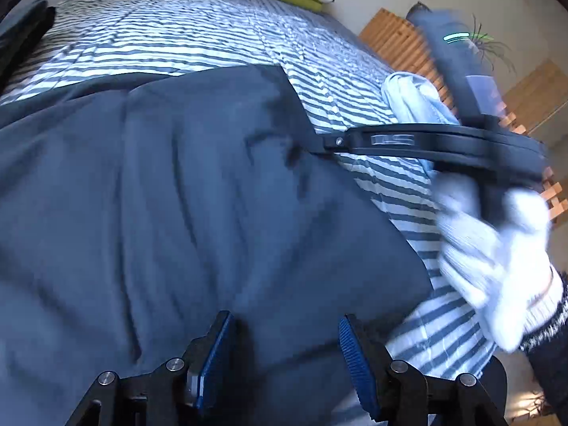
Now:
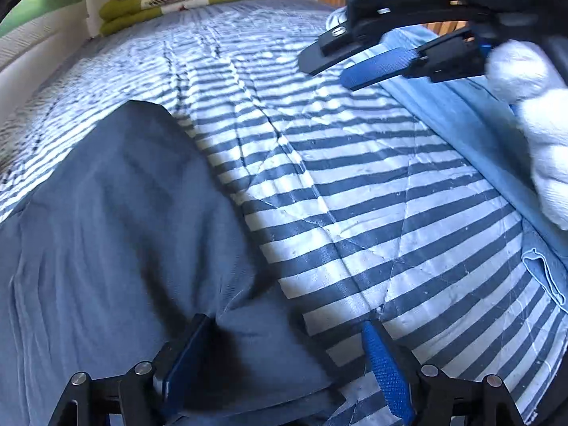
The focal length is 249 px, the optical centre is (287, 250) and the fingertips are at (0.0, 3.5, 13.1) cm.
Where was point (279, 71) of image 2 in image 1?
[351, 101]
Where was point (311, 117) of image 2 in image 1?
[385, 162]
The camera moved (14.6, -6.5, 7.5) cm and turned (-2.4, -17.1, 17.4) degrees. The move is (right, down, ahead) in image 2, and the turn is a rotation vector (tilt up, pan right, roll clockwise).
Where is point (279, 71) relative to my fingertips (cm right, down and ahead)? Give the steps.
Match in image 1: (351, 101)
Lens distortion: too large to triangulate
Depth ≈ 13.8 cm
Right of the camera ≈ -0.5 cm
Down from the camera ≈ -12.3 cm
From the fingertips = (right, down, depth) - fingertips = (-0.5, -12.3, 13.8) - (0.0, 3.5, 13.1) = (-0.5, -15.8, 0.7) cm
Would closing now pinch that exact spot? no
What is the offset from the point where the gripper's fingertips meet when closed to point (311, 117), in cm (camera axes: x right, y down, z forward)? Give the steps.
Match in image 1: (385, 162)
Lens distortion: too large to triangulate
Depth ≈ 11.6 cm
Right of the camera ≈ 1.3 cm
Down from the camera ≈ -7.0 cm
From the fingertips = (right, down, depth) - fingertips = (1.3, -7.0, 11.6) - (0.0, 3.5, 13.1) = (1.3, -10.5, -1.5) cm
Would closing now pinch that exact spot? no
